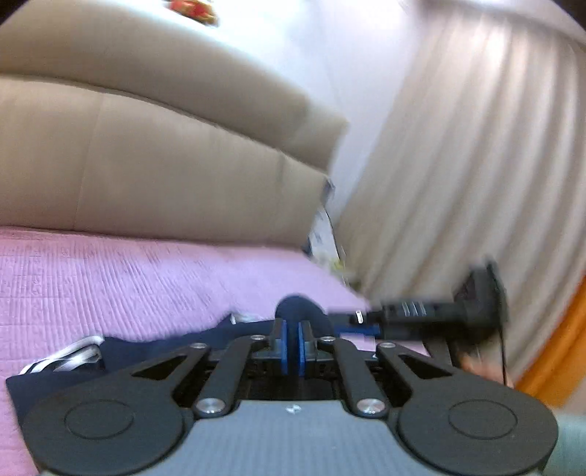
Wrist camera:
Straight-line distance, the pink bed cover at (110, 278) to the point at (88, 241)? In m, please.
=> I get 0.149 metres.
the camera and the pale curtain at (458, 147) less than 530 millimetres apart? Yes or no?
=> no
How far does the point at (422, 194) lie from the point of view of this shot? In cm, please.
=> The depth is 129.3 centimetres.
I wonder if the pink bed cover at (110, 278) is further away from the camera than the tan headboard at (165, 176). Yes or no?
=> no
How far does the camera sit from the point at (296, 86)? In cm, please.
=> The point at (296, 86) sits about 85.6 centimetres away.
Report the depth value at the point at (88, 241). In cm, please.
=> It's roughly 48.3 centimetres from the lens.
